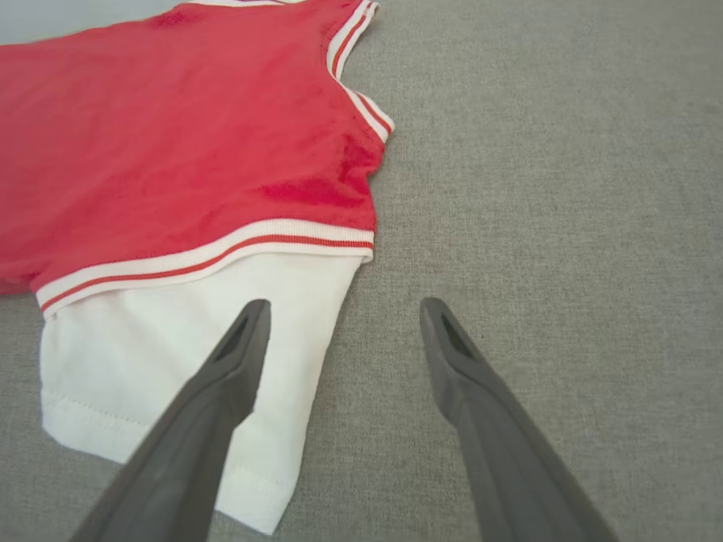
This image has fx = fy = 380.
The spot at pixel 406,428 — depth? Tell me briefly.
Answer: The camera is 14.0 cm from the spot at pixel 406,428.
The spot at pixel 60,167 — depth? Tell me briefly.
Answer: The camera is 22.5 cm from the spot at pixel 60,167.
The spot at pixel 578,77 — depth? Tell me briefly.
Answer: The camera is 22.0 cm from the spot at pixel 578,77.
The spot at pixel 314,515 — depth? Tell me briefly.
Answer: The camera is 12.9 cm from the spot at pixel 314,515.
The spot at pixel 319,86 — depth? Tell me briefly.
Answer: The camera is 21.3 cm from the spot at pixel 319,86.
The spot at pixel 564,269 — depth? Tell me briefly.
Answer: The camera is 16.0 cm from the spot at pixel 564,269.
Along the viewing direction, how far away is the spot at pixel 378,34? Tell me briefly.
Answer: Its depth is about 27.0 cm.
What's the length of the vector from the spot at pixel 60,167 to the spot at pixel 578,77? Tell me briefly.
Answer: 31.8 cm
